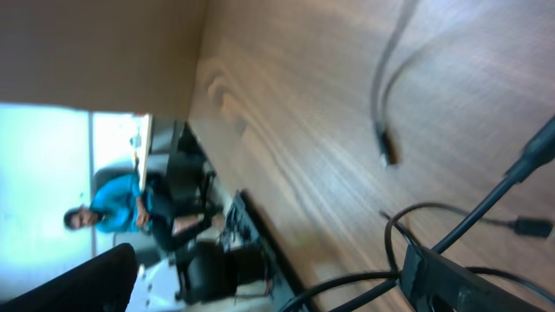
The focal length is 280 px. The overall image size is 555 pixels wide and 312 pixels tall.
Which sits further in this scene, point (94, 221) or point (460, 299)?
point (94, 221)

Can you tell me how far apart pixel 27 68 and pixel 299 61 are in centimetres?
60.9

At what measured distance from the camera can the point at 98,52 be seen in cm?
65.5

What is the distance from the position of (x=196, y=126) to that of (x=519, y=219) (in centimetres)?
73.4

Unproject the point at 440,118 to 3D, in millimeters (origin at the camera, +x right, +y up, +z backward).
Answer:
(153, 34, -258)

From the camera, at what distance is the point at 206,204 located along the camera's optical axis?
8.903 ft

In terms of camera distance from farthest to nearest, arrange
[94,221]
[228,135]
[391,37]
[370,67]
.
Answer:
[94,221] → [228,135] → [370,67] → [391,37]

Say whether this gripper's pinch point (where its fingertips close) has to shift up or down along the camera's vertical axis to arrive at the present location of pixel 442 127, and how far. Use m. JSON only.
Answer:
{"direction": "up", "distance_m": 0.060}

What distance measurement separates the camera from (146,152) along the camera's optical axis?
199.8 cm

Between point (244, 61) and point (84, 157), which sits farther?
point (84, 157)

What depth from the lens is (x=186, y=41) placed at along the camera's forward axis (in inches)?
28.95

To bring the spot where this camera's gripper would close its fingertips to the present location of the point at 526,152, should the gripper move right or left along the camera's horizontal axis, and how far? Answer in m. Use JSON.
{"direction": "right", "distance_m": 0.188}

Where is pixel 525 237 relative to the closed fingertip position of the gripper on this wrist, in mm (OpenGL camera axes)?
(189, -27, -116)

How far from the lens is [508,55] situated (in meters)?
0.215

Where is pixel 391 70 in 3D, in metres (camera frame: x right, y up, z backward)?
(0.124, 0.090, -0.297)

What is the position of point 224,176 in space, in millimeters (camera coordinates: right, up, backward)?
(-119, -49, -662)

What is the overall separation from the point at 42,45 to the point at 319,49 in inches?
23.89

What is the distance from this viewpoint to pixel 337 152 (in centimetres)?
36.4

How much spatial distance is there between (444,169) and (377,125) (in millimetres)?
84

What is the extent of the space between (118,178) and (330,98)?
2.464 metres

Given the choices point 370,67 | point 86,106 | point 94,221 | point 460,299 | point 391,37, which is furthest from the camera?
point 94,221

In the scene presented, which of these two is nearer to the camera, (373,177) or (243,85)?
(373,177)

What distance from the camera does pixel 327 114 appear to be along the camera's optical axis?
37.6 cm

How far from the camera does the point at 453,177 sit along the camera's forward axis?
0.250 meters

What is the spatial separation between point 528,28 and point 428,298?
230mm

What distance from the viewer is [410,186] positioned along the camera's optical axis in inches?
11.18

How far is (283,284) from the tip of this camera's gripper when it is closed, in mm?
373
